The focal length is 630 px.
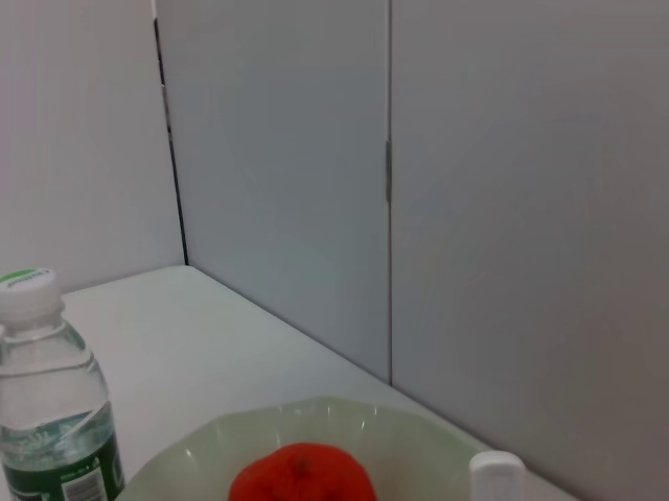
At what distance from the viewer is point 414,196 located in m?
0.454

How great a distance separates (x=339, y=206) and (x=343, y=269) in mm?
58

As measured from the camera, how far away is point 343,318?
0.577 metres

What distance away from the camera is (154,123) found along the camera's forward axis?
771 millimetres

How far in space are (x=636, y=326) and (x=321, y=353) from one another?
32.1cm

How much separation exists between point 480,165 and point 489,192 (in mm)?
18

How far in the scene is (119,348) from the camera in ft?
2.062

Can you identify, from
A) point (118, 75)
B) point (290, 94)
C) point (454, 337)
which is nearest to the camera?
point (454, 337)

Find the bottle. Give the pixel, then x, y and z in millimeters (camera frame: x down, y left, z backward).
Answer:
[47,418], at (86, 152, -331)

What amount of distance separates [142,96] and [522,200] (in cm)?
53.2

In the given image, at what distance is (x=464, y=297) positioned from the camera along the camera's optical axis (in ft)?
1.448

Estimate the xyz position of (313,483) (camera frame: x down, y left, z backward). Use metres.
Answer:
(0.123, 0.015, -0.337)

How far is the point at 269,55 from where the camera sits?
1.838ft

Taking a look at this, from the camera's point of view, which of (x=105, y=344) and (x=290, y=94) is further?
(x=105, y=344)

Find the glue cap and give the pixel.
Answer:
[498,474]

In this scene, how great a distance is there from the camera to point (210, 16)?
63.0 centimetres

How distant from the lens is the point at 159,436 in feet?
1.611

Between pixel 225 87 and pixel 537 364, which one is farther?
pixel 225 87

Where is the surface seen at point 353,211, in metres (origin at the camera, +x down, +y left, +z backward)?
(-0.034, -0.010, -0.518)
